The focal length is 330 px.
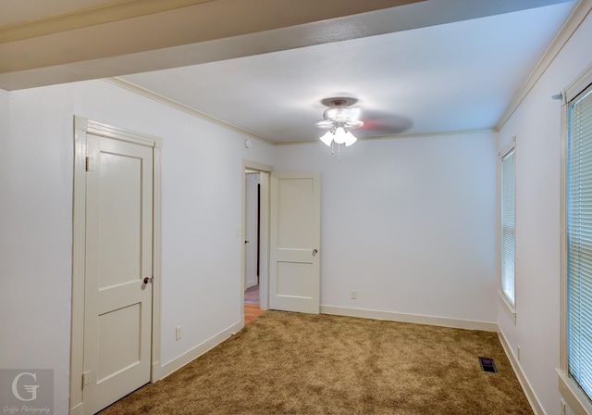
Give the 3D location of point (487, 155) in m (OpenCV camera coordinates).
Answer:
(2.47, -0.68, 4.26)

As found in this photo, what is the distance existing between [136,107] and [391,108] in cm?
243

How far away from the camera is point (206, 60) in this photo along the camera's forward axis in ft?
5.00

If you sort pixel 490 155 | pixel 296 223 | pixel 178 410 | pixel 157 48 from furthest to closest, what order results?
pixel 296 223 → pixel 490 155 → pixel 178 410 → pixel 157 48

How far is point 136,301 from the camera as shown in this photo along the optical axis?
2.82 m

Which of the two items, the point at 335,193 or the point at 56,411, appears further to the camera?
the point at 335,193

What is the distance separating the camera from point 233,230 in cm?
422

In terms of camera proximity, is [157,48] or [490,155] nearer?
[157,48]

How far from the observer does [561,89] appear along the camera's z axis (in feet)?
6.51

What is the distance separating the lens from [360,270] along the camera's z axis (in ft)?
15.9

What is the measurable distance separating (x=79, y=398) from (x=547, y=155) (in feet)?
12.0

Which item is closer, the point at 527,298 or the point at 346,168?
the point at 527,298

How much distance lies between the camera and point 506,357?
3.46 m

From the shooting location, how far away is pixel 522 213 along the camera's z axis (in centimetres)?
290

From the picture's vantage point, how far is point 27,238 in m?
2.01

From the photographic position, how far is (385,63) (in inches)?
91.0

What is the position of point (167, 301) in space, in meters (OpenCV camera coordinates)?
(-1.22, 0.90, 3.14)

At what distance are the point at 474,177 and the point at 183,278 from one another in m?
3.78

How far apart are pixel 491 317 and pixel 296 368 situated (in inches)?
106

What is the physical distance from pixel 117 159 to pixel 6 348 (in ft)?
4.70

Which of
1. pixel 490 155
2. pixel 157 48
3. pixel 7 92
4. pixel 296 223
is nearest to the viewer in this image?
pixel 157 48

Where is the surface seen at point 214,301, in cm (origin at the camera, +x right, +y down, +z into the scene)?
(-95, 109, 381)

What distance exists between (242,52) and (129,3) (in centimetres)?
55
